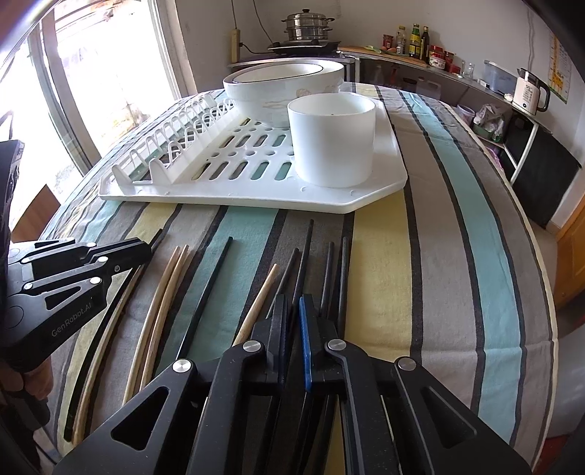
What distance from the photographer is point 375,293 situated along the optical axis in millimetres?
130

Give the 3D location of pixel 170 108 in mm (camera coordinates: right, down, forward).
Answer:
(-318, -360, 451)

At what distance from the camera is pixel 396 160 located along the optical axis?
0.176m

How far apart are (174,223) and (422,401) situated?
0.208 metres

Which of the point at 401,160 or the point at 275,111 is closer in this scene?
the point at 401,160

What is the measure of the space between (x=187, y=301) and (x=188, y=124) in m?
0.311

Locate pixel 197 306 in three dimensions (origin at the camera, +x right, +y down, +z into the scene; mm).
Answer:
(-60, 40, 133)

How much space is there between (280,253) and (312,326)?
0.073 m

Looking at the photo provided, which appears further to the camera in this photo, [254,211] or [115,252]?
[254,211]

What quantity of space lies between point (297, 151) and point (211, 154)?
0.127 m

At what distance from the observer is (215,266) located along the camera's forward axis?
0.492ft

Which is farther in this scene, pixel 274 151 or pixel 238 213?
pixel 274 151

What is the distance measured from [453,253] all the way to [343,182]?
0.102 m

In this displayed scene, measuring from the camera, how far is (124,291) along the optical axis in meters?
0.144

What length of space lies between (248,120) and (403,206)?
256 millimetres

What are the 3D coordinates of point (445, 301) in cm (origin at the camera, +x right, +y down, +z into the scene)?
(10.2, 3.7, 12.0)

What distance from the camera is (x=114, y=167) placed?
7.98 inches

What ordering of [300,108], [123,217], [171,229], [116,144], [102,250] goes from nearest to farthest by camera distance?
[102,250]
[300,108]
[171,229]
[123,217]
[116,144]

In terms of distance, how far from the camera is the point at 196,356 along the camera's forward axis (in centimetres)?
11.4

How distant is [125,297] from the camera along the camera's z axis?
0.141 metres

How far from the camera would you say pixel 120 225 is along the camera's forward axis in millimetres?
193

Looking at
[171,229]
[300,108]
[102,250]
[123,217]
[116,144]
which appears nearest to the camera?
[102,250]

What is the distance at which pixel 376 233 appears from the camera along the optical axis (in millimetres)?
156
